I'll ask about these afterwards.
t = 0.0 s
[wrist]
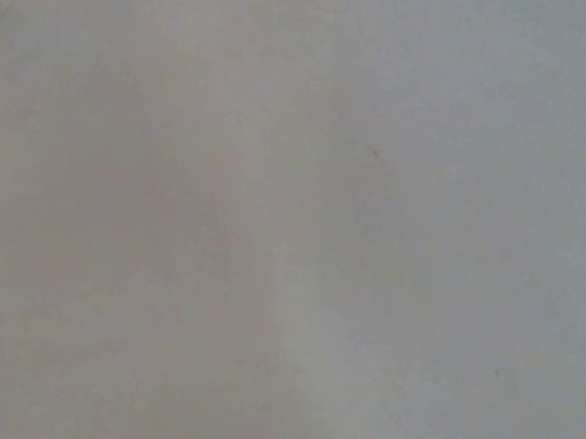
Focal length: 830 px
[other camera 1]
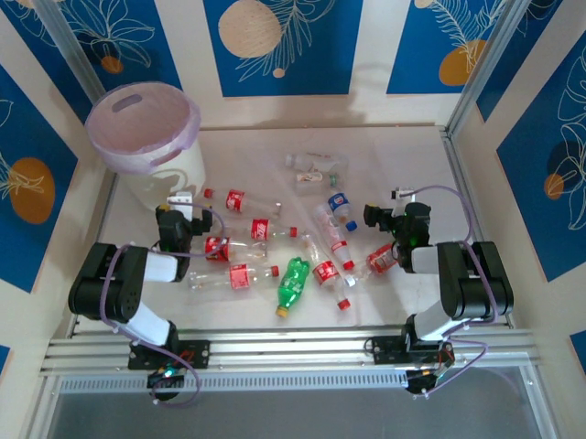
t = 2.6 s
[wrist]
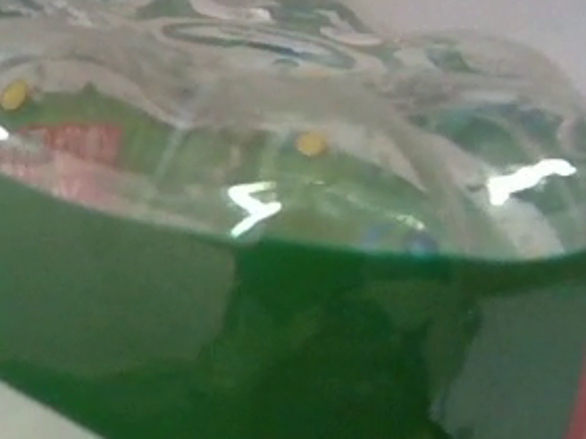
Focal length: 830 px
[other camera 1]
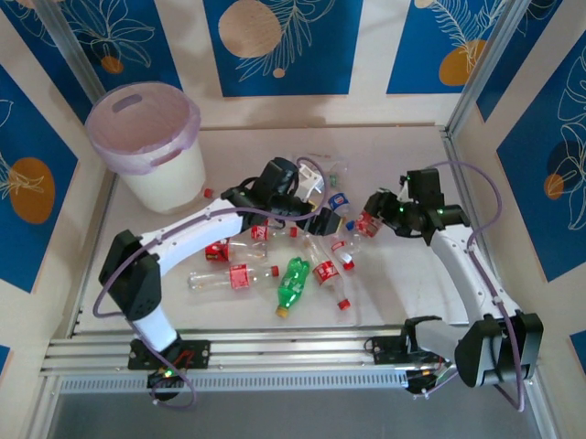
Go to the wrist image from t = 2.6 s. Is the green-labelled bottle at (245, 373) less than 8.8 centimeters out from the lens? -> yes
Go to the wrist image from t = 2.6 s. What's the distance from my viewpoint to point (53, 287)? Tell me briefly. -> Approximately 5.4 centimeters.
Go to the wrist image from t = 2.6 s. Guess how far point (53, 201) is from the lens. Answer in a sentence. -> The depth is 5.6 centimeters.
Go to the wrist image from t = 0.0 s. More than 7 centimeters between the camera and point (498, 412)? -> yes
